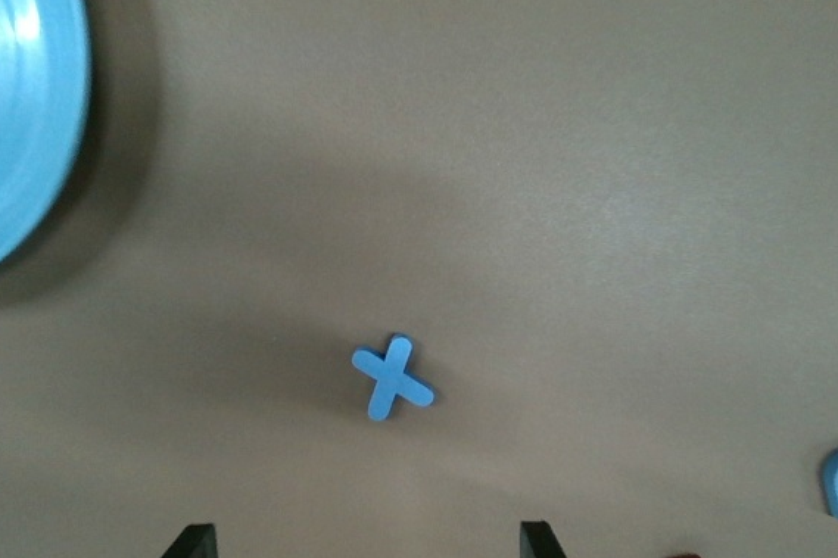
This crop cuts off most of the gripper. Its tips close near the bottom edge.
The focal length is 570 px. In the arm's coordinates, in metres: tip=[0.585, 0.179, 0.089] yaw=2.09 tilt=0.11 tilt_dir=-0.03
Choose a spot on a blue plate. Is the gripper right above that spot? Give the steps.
Blue plate: pixel (9, 31)
Going straight down, the gripper lands at: (392, 420)
Offset right in the image ≈ -0.145 m
Offset up in the image ≈ 0.163 m
Image right, in the arm's axes = (cos(yaw), sin(yaw)) = (cos(2.09), sin(2.09)) = (-0.496, 0.868)
Image up, in the arm's axes = (-sin(yaw), cos(yaw)) = (-0.868, -0.496)
Move = offset right × image right + offset up × image up = -0.145 × (-0.496, 0.868) + 0.163 × (-0.868, -0.496) = (-0.070, -0.207) m
New position = tip + move = (0.585, 0.179) + (-0.070, -0.207) = (0.515, -0.028) m
Length of the move = √((-0.070)² + (-0.207)²) = 0.219 m
Lined up (within 0.02 m)? 0.219 ≥ 0.02, so no
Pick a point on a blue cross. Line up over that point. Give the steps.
Blue cross: pixel (395, 382)
Going straight down, the gripper lands at: (392, 420)
Offset right in the image ≈ 0.002 m
Offset up in the image ≈ 0.020 m
Image right, in the arm's axes = (cos(yaw), sin(yaw)) = (cos(2.09), sin(2.09)) = (-0.496, 0.868)
Image up, in the arm's axes = (-sin(yaw), cos(yaw)) = (-0.868, -0.496)
Move = offset right × image right + offset up × image up = 0.002 × (-0.496, 0.868) + 0.020 × (-0.868, -0.496) = (-0.018, -0.008) m
New position = tip + move = (0.585, 0.179) + (-0.018, -0.008) = (0.567, 0.171) m
Length of the move = √((-0.018)² + (-0.008)²) = 0.01970 m
Lined up already (within 0.02 m)? 0.01970 < 0.02, so yes
